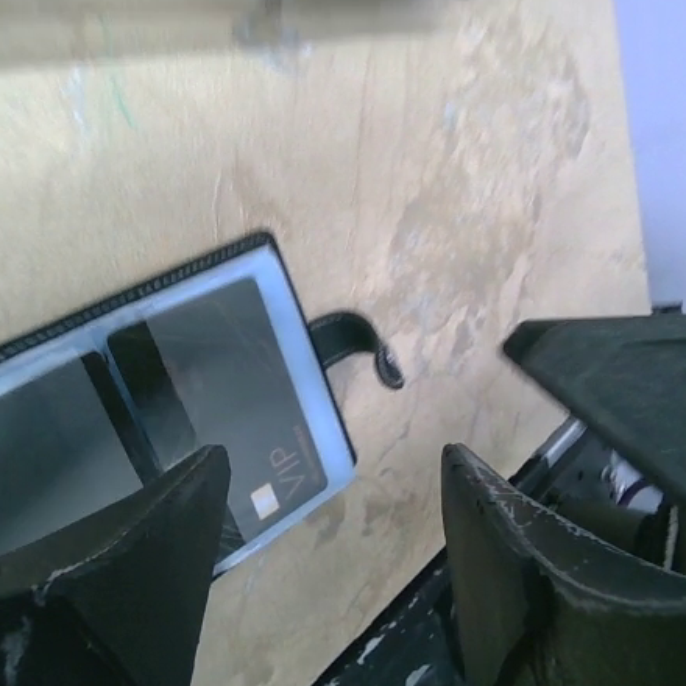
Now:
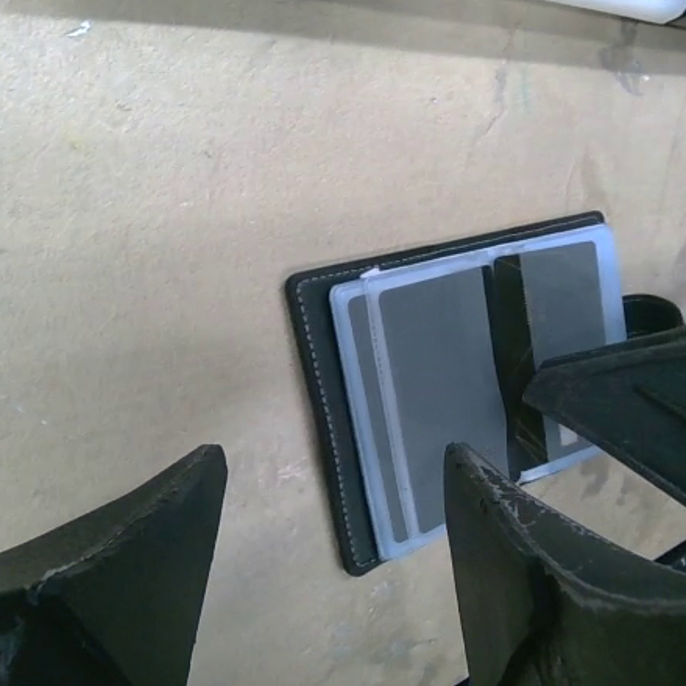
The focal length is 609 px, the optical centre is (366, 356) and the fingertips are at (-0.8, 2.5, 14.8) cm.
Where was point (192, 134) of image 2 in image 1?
out of view
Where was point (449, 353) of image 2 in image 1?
[55, 481]
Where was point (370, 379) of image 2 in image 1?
out of view
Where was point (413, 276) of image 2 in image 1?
out of view
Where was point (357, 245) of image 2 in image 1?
out of view
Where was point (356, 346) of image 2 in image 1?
out of view
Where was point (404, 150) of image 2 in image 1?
out of view
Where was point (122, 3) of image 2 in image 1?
out of view
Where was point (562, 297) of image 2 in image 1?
[220, 353]
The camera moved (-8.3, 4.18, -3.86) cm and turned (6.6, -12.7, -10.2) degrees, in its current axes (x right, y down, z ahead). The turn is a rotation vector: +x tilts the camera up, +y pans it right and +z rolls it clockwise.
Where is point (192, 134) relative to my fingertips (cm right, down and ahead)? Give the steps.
Match in image 1: out of view, so can't triangulate
Estimated depth: about 17.0 cm
Right of the camera = (x - centre x) * depth / focal length = (192 - 366) * 17.0 / 609 = -4.9 cm
Down from the camera = (y - centre y) * depth / focal length = (134 - 356) * 17.0 / 609 = -6.2 cm
Offset = (right, down, depth) - fingertips = (-4.9, -6.2, 17.0) - (-0.8, 2.5, 14.8) = (-4.1, -8.7, 2.2) cm
Between the fingers? no
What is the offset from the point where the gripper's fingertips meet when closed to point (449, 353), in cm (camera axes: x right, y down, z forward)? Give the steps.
Match in image 1: (55, 481)
Lens distortion: small
With the camera's turn undone = (55, 481) rotated by (-6.6, 12.7, 10.2) degrees = (183, 499)
Shift in x = 183 - 449 = -266 px
Pixels from centre = 183 - 366 = -183 px
Depth = (focal length * move right - pixels from centre * move ahead) / shift = (609 * (-8.3) - (-183) * (-3.86)) / (-266) = (-5054.7 - 706.38) / (-266) = -5761.08 / (-266) = 21.7 cm
Right of the camera = (x - centre x) * depth / focal length = (449 - 366) * 21.7 / 609 = 3.0 cm
Down from the camera = (y - centre y) * depth / focal length = (353 - 356) * 21.7 / 609 = -0.1 cm
Offset = (right, down, depth) - fingertips = (3.0, -0.1, 21.7) - (-0.8, 2.5, 14.8) = (3.8, -2.6, 6.9) cm
Between the fingers? no
